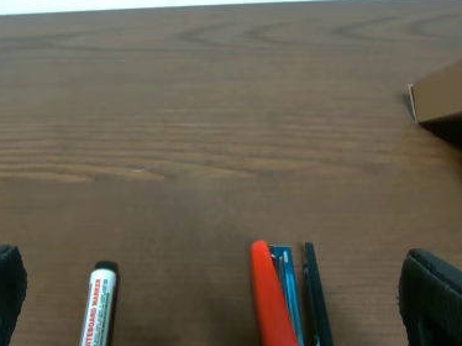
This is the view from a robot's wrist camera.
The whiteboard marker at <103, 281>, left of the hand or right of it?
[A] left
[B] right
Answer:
[A]
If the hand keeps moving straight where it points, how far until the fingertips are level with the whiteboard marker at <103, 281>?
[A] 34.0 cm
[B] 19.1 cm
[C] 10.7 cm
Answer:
[C]
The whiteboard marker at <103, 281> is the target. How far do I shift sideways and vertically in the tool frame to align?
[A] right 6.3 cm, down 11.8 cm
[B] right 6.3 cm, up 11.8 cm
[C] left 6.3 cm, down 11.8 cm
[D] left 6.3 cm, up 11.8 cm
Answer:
[C]
